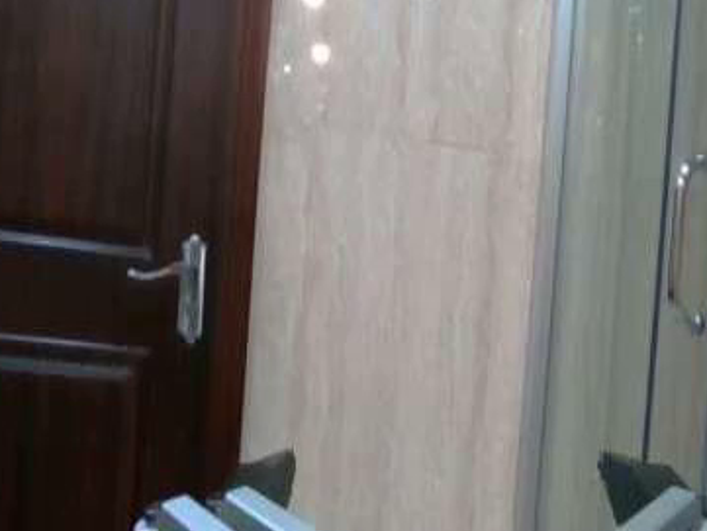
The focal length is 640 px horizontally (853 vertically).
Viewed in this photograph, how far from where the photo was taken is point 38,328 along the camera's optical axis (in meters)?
1.18

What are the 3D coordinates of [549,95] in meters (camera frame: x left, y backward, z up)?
(-0.359, -1.123, 0.235)

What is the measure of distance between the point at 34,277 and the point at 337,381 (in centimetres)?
55.6

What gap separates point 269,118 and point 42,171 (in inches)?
16.44

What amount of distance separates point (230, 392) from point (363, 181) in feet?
1.15

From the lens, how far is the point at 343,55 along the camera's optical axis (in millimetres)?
1108

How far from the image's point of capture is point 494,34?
1123mm

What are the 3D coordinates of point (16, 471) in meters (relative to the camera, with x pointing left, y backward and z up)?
(0.592, -1.183, -0.272)

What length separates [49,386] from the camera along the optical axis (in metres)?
1.18

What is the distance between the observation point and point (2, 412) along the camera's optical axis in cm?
118.0

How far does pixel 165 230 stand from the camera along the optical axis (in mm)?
1187

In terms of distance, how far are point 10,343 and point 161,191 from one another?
0.33 meters

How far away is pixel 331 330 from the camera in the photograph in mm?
1112

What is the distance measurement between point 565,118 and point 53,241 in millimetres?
928

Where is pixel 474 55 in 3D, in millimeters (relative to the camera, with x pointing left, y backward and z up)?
(-221, -1121, 285)

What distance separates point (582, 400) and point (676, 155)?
48.6 centimetres

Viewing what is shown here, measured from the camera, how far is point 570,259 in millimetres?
1108

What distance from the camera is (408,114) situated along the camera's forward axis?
1.12 metres
